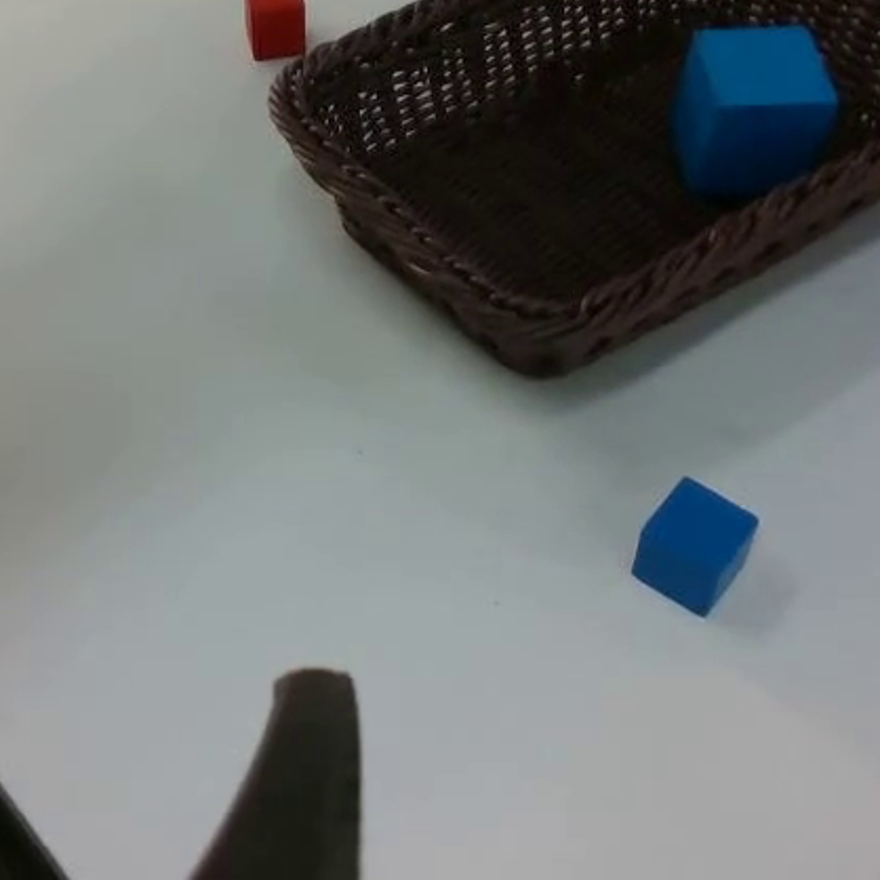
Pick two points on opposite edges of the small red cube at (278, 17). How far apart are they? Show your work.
Actual size ≈ 2.9 cm
Edges: (246, 20), (303, 16)
Apparent size = √((303 - 246)² + (20 - 16)²) = 57 px
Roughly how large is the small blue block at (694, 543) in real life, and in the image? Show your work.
Actual size ≈ 3.9 cm
Edges: (663, 594), (723, 497)
Apparent size = √((723 - 663)² + (594 - 497)²) = 114 px
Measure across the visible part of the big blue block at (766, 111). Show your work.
Actual size ≈ 6.9 cm
Edges: (674, 111), (836, 111)
Apparent size = 836 - 674 = 162 px
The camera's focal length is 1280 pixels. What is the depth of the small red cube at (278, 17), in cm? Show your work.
Distance = focal length · actual size / apparent size = 1280 · 2.9 / 57 = 65.1 cm
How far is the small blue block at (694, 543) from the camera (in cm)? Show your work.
Distance = focal length · actual size / apparent size = 1280 · 3.9 / 114 = 43.8 cm
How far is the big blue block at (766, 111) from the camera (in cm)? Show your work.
Distance = focal length · actual size / apparent size = 1280 · 6.9 / 162 = 54.5 cm
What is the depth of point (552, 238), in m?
0.556
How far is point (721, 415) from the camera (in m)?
0.498
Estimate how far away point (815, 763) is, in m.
0.405
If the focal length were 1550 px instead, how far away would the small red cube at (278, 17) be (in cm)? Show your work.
Distance = focal length · actual size / apparent size = 1550 · 2.9 / 57 = 78.9 cm
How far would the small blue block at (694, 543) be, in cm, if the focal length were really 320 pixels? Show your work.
Distance = focal length · actual size / apparent size = 320 · 3.9 / 114 = 10.9 cm
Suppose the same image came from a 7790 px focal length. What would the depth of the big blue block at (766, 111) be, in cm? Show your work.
Distance = focal length · actual size / apparent size = 7790 · 6.9 / 162 = 331.8 cm
